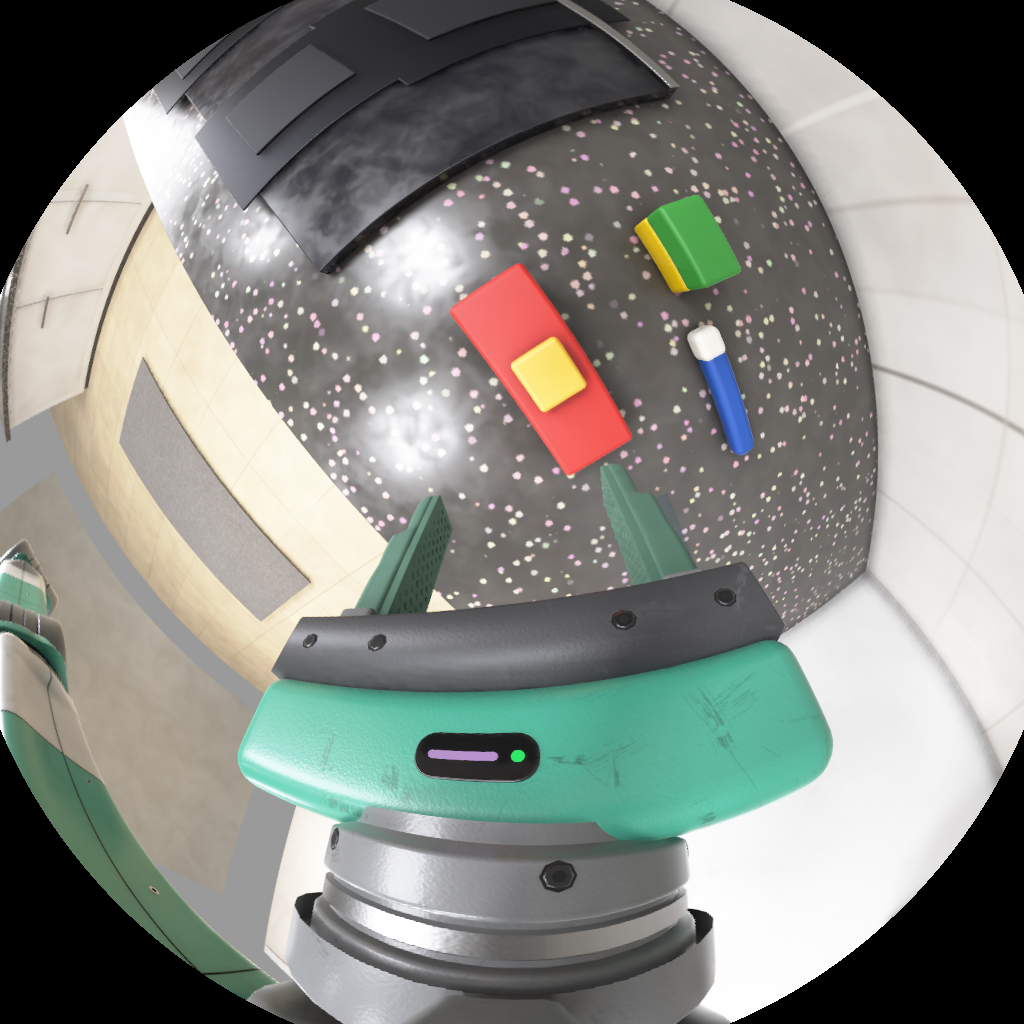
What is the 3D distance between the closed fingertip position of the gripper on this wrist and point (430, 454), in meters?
0.23

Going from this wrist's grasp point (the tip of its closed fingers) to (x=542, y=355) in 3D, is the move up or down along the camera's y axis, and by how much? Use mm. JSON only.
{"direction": "up", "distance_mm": 117}

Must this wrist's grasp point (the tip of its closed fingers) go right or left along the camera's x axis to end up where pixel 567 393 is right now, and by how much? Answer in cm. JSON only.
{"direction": "right", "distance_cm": 4.0}

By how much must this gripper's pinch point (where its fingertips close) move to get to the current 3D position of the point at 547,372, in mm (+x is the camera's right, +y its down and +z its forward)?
(24, -105, 98)

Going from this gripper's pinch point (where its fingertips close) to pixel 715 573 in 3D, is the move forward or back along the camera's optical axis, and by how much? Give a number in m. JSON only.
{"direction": "back", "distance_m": 0.093}

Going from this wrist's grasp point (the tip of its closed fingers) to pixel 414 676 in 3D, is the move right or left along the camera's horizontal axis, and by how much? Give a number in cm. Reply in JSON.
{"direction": "left", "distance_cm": 2.3}

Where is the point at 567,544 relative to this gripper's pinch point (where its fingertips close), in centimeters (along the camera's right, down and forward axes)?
(6.4, 4.6, 25.7)

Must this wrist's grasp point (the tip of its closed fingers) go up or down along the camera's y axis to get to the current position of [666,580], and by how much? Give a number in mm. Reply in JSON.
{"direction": "down", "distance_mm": 20}

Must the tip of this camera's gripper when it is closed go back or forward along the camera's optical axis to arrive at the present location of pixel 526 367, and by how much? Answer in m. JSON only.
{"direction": "forward", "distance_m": 0.097}

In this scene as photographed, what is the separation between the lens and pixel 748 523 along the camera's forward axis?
1.288 feet

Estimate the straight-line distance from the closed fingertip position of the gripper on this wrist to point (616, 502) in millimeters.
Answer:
49

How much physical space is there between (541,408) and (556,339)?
0.06 m

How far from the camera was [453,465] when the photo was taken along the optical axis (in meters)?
0.36

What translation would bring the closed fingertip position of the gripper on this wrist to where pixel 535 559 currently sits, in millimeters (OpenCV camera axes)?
(25, 66, 269)

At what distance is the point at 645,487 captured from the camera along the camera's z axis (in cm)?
36.9

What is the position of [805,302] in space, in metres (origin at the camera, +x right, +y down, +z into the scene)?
(0.359, -0.256, 0.238)

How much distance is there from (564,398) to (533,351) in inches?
1.82

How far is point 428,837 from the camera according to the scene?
0.03m

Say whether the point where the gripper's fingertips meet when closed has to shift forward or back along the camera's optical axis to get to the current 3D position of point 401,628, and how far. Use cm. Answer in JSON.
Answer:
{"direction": "back", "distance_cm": 8.6}

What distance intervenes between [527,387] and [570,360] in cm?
4.1
